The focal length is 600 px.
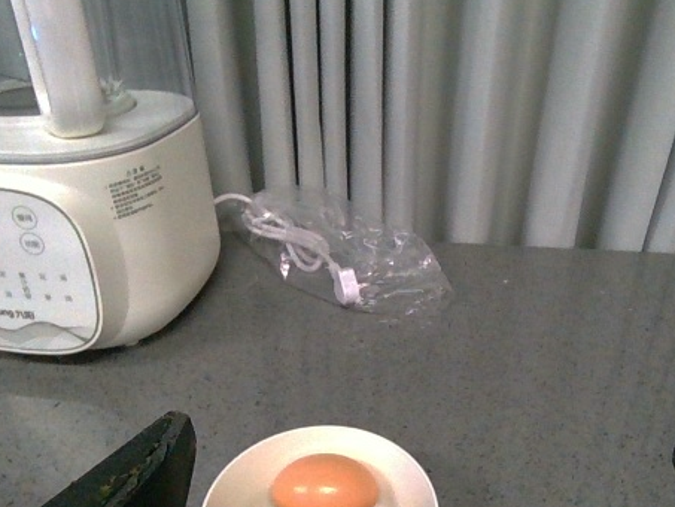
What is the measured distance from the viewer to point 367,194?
2.182 ft

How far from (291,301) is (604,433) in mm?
292

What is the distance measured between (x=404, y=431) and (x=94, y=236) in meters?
0.249

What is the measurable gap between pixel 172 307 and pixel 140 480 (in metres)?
0.422

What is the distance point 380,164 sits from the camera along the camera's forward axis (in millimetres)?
648

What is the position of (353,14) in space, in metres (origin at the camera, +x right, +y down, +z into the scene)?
(0.016, -0.223, 0.571)

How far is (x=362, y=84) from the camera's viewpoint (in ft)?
1.973

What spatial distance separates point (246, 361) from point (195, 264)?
0.324ft

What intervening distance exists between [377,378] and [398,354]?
3.6 centimetres

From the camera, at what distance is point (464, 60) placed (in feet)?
1.979

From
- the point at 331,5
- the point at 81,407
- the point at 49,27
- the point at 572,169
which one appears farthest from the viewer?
the point at 572,169

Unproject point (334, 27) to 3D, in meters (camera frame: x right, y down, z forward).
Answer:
(-0.002, -0.212, 0.576)

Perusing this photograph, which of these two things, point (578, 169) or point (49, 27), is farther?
point (578, 169)

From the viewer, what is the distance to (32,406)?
0.434m

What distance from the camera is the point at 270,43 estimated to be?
591mm

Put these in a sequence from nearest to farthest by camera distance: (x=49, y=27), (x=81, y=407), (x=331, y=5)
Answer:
(x=49, y=27) < (x=81, y=407) < (x=331, y=5)

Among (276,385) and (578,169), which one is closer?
(276,385)

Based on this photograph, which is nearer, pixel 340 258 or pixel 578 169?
pixel 340 258

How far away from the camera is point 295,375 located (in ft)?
1.504

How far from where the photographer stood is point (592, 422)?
40.0cm

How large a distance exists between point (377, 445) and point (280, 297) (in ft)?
0.844

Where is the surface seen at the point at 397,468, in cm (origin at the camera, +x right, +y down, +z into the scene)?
(3.3, 12.0, 32.0)

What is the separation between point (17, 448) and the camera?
1.303 feet
